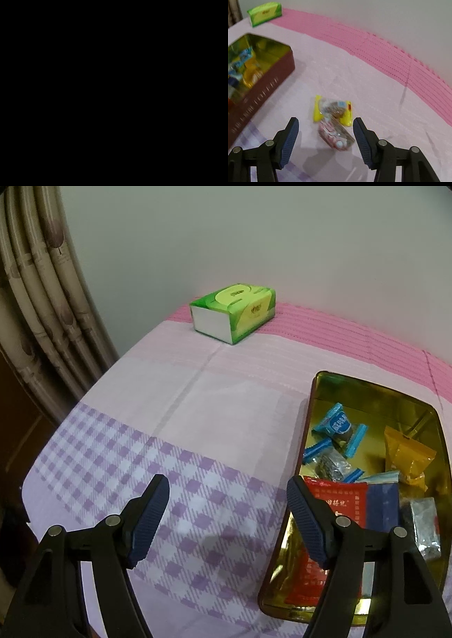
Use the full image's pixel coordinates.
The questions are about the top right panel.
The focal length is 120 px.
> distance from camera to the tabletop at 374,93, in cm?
21.6
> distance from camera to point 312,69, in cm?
22.4
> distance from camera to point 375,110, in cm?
19.6
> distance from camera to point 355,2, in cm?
29.3
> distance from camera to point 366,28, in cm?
33.9
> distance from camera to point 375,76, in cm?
24.0
